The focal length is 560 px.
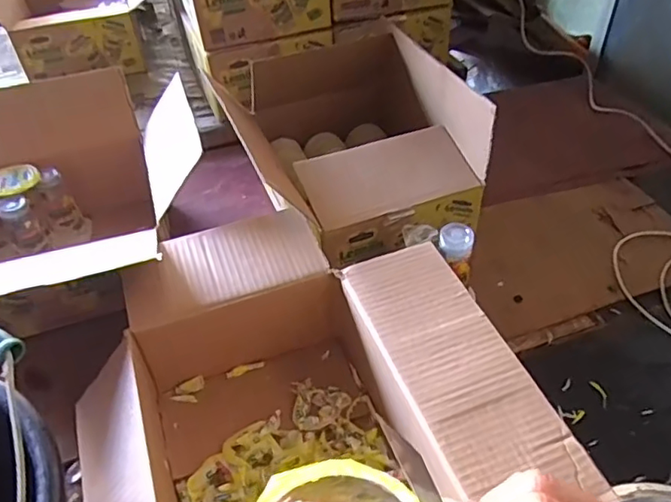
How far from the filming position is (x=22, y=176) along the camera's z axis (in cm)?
81.1

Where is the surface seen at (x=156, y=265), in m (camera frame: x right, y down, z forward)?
(-0.207, 0.017, 0.648)

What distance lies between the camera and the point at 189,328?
642 mm

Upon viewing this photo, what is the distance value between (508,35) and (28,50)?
48.10 inches

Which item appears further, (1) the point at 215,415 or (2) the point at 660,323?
(2) the point at 660,323

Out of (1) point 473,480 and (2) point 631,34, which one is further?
(2) point 631,34

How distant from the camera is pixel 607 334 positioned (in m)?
0.73

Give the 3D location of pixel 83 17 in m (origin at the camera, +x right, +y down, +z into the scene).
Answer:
(-0.508, -0.470, 1.128)

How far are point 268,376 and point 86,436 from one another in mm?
208

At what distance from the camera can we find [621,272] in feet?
2.67

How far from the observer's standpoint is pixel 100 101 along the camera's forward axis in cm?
88.4

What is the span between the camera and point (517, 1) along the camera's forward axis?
118.9cm

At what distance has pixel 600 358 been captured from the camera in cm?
71.0

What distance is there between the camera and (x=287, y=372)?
68.9 centimetres

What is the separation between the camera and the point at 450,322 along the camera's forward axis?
0.59 metres

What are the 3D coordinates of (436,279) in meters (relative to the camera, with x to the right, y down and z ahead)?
(0.114, 0.033, 0.630)

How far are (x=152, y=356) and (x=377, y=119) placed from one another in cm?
53.8

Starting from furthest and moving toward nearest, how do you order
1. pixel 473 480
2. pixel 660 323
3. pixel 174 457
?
1. pixel 660 323
2. pixel 174 457
3. pixel 473 480

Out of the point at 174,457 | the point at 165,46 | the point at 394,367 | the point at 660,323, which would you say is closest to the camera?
the point at 394,367

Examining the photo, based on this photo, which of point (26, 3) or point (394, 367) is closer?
point (394, 367)

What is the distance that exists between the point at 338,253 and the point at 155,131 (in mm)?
337

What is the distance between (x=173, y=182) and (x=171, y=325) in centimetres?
19.1

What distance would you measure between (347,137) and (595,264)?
44.3 centimetres
